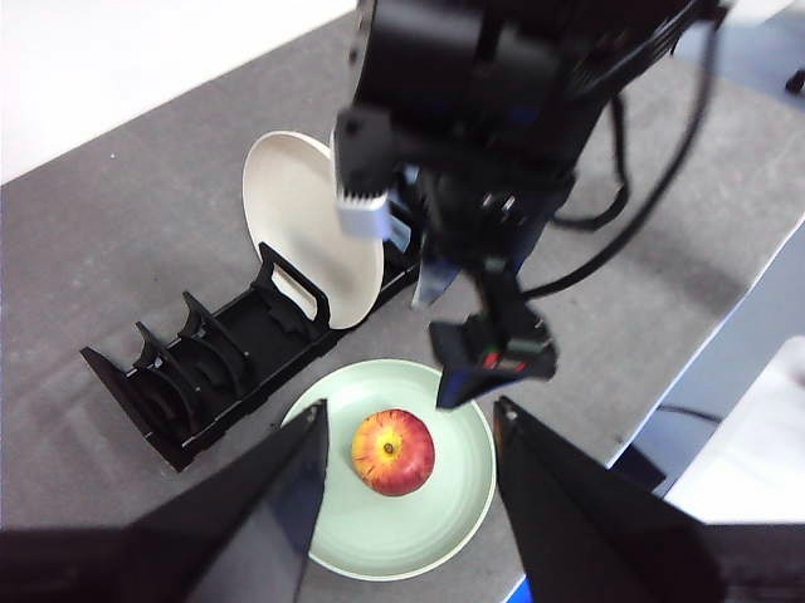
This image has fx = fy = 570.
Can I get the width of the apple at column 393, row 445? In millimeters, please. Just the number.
68
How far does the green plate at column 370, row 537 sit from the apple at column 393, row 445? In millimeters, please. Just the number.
83
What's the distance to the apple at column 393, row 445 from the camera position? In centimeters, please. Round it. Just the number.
46
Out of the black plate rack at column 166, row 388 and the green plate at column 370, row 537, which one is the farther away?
black plate rack
